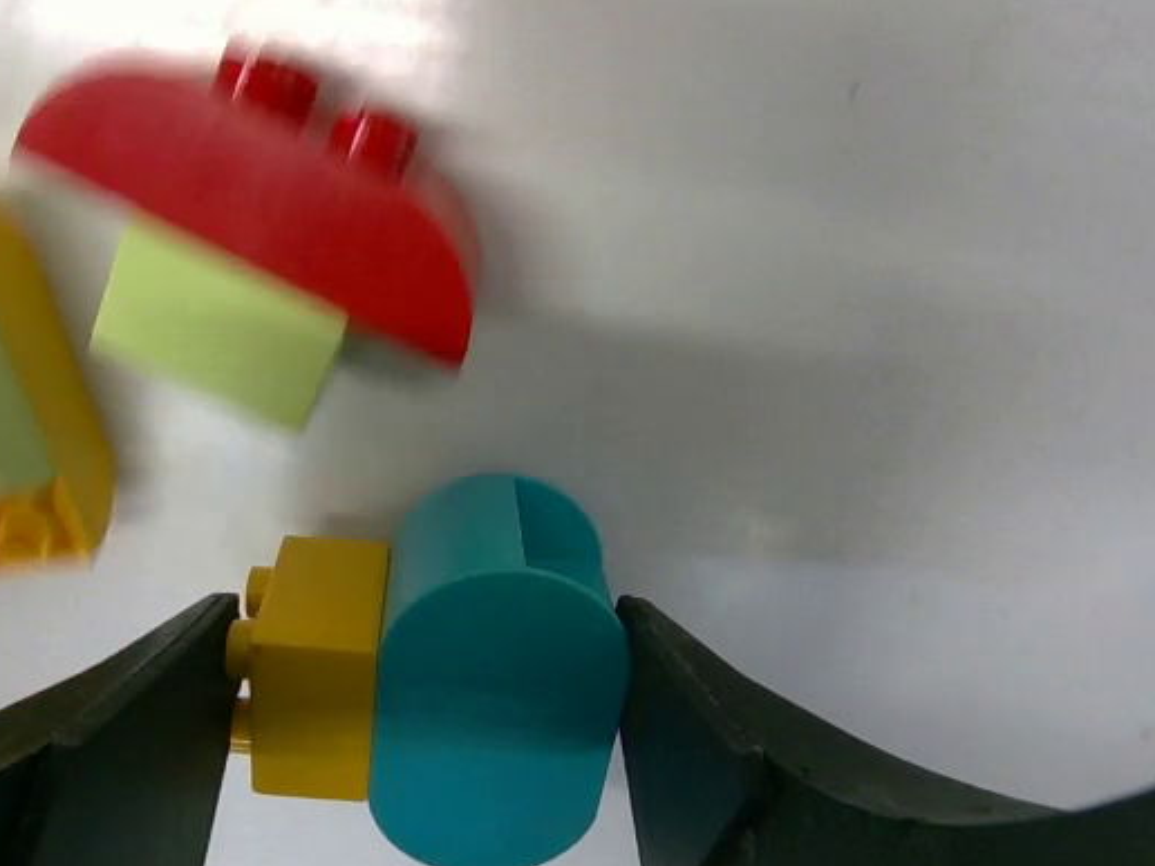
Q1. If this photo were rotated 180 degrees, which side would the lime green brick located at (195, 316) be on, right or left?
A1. right

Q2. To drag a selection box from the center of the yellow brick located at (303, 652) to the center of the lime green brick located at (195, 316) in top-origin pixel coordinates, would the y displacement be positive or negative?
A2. negative

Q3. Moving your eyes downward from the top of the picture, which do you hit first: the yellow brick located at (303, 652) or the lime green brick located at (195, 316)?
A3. the lime green brick

